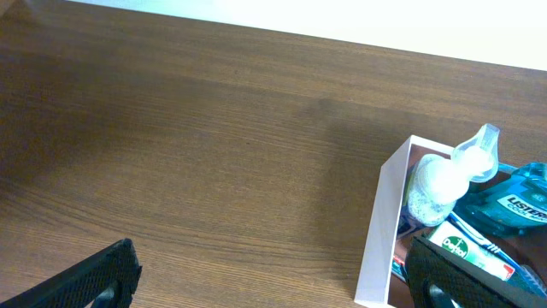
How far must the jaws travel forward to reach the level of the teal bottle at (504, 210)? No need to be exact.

roughly 19 centimeters

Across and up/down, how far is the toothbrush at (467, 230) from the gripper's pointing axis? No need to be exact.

right: 24 centimeters; down: 16 centimeters

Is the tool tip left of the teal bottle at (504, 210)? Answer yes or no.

yes

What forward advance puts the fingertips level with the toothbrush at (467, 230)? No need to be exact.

roughly 19 centimeters

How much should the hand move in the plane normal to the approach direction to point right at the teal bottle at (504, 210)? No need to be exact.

right: 27 centimeters; down: 13 centimeters

